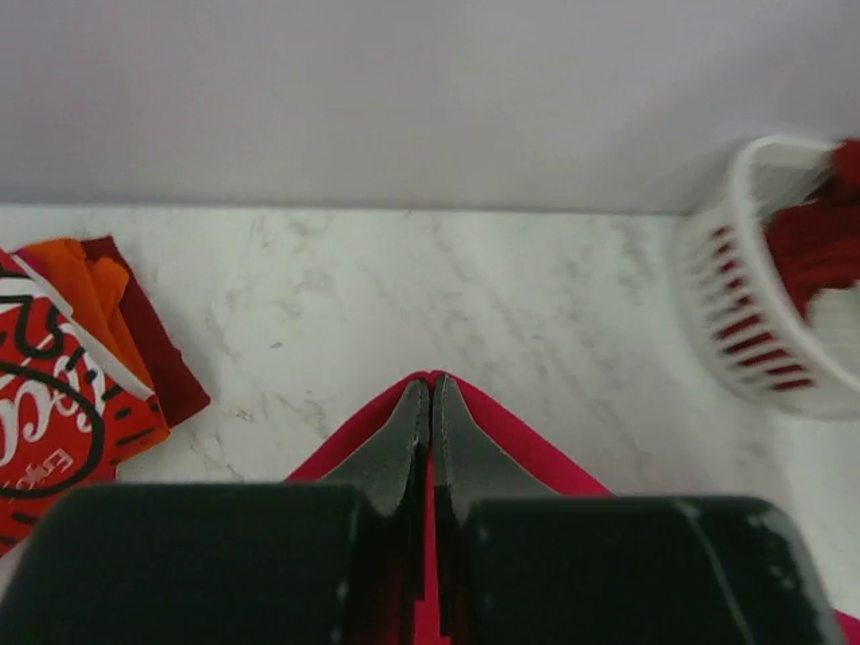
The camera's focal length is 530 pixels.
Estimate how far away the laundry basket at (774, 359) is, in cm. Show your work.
Physical size ≈ 31.1 cm
Opposite edges: (765, 137), (765, 402)
Size in the image = 402 - 137 = 265 px
Distance = focal length * physical size / size in the image = 530 * 31.1 / 265 = 62.2 cm
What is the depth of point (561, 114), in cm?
53.2
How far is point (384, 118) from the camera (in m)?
0.510
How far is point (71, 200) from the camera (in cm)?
57.4
